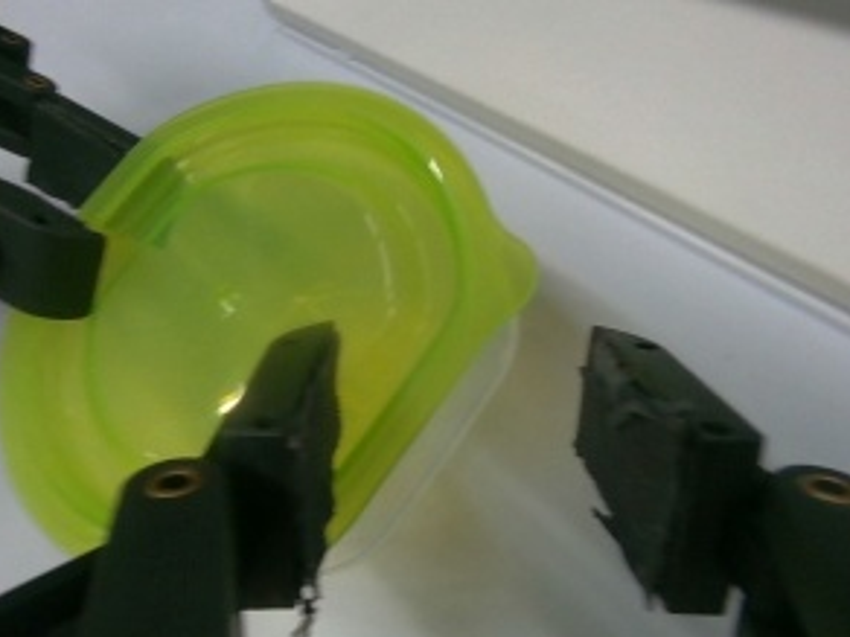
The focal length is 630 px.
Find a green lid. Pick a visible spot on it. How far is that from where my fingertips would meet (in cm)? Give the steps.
Where the fingertips would meet: pixel (447, 397), depth ~ 11.2 cm
Green lid: pixel (289, 213), depth ~ 12.8 cm
Ahead = object depth - fingertip depth = 12.8 - 11.2 = 1.6 cm
Right of the fingertips ~ -3.1 cm
Down from the fingertips ~ -3.6 cm
Distance = sqrt(ahead**2 + right**2 + down**2) = sqrt(1.6**2 + (-3.1)**2 + (-3.6)**2) = 5.0 cm
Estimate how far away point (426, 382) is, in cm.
10.0
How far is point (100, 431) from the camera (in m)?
0.124
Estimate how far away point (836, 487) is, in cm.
7.0
